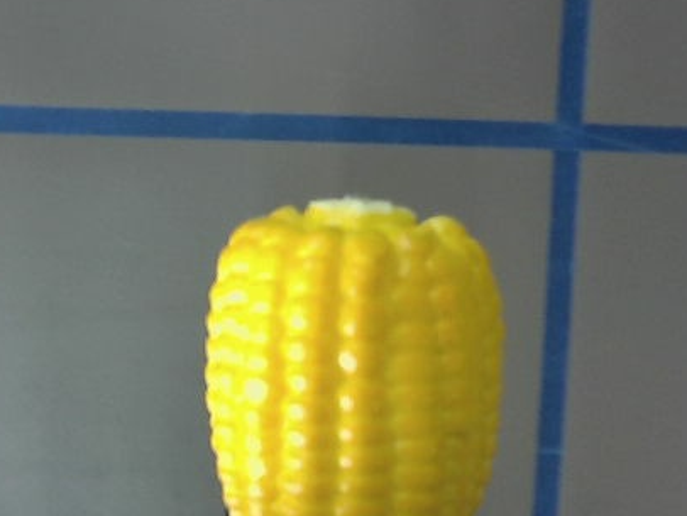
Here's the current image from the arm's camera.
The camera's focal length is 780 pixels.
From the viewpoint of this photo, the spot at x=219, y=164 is 28 centimetres away.
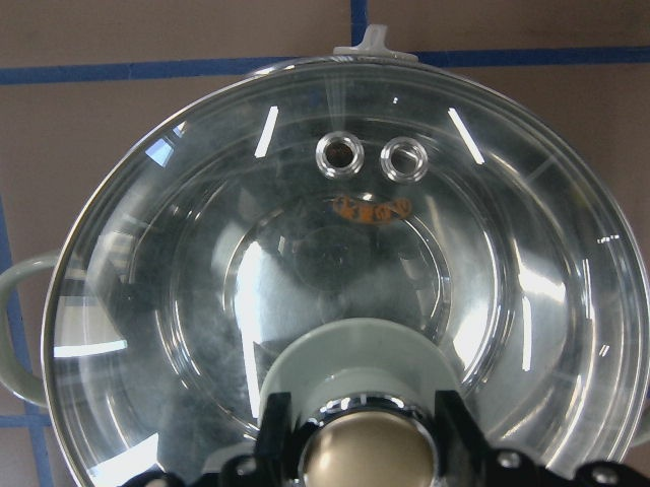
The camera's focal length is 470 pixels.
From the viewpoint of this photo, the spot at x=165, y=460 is 20 centimetres away.
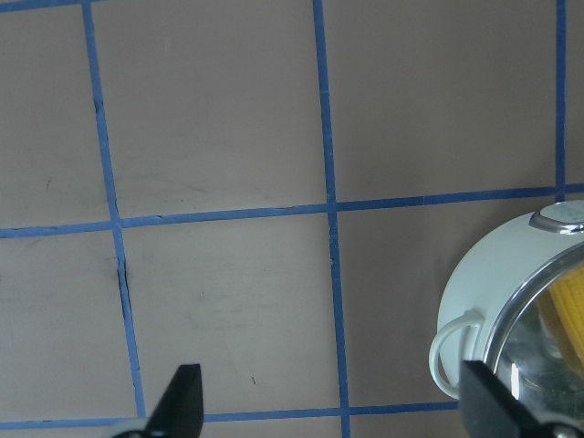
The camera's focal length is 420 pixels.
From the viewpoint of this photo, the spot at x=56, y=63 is 45 centimetres away.
